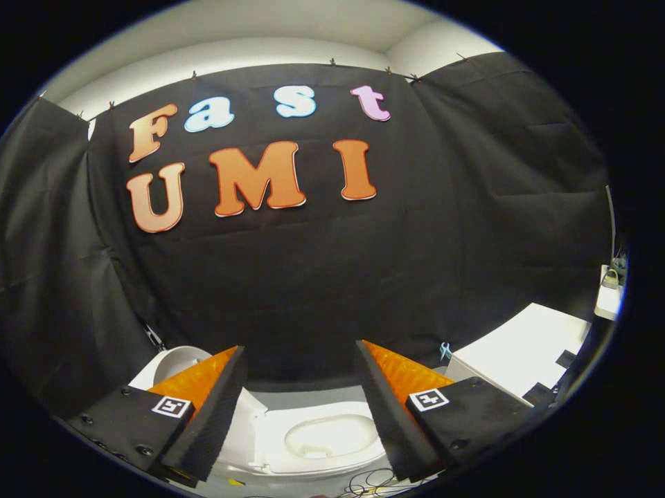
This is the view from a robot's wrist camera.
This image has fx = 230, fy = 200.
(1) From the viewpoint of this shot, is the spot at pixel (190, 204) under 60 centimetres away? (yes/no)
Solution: no
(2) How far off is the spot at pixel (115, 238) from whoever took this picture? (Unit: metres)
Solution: 0.73 metres
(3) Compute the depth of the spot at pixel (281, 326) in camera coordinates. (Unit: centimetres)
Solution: 99 centimetres
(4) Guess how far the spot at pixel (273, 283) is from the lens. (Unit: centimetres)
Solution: 94 centimetres
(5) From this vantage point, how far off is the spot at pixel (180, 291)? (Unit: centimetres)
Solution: 87 centimetres
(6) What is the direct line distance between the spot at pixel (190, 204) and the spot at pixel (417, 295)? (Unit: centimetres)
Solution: 120 centimetres
